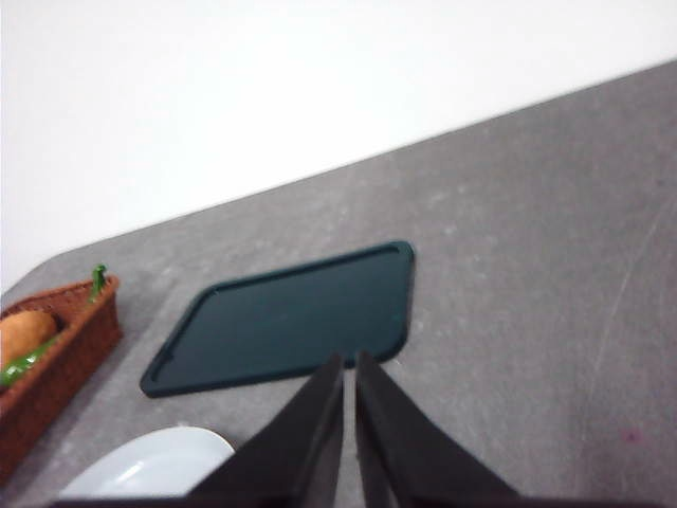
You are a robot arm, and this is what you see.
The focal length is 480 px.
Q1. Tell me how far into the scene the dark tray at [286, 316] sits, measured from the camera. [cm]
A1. 46.5

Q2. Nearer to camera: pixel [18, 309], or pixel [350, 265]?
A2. pixel [350, 265]

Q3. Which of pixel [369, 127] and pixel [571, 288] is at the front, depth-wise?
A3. pixel [571, 288]

